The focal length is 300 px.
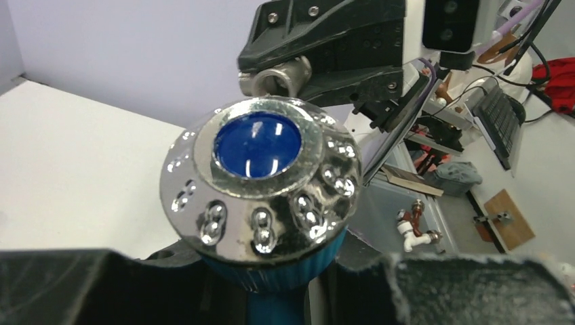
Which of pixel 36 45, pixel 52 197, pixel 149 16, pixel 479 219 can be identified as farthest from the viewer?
pixel 479 219

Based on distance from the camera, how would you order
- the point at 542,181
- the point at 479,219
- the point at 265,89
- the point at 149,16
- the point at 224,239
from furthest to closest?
1. the point at 479,219
2. the point at 542,181
3. the point at 149,16
4. the point at 265,89
5. the point at 224,239

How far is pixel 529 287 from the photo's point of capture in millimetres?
31

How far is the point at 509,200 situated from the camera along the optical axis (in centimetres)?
243.5

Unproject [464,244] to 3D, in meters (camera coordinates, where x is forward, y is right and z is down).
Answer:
(2.327, 1.377, 0.625)

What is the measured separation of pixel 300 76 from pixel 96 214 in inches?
22.59

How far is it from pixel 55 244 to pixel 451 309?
65.7cm

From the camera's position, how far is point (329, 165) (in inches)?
2.50

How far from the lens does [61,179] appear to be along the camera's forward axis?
603 mm

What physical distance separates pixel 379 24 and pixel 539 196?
2746mm

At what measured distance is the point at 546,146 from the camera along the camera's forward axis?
2269 mm

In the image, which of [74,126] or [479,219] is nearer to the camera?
[74,126]

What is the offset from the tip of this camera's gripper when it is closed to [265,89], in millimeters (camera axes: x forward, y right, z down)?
(22, -10, -61)

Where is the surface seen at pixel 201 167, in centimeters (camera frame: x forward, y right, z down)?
(6.4, -1.9, 0.0)

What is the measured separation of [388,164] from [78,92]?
1.04m

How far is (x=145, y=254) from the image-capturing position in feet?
1.81

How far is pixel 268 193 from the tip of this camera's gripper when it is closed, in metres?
0.09

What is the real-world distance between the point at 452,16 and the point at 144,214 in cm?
61.9

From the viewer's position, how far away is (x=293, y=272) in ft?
0.20

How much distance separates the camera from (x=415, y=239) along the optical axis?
31.66 inches

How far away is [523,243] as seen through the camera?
2.25 metres

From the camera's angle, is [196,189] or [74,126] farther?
[74,126]

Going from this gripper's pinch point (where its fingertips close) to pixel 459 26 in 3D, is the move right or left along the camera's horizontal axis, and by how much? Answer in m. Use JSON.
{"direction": "right", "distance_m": 0.121}

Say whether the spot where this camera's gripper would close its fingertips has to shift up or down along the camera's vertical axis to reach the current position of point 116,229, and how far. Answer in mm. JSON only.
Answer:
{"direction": "down", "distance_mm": 108}

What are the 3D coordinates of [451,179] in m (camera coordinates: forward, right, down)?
(2.633, 1.445, 0.126)

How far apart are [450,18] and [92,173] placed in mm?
707

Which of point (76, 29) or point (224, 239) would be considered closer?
point (224, 239)
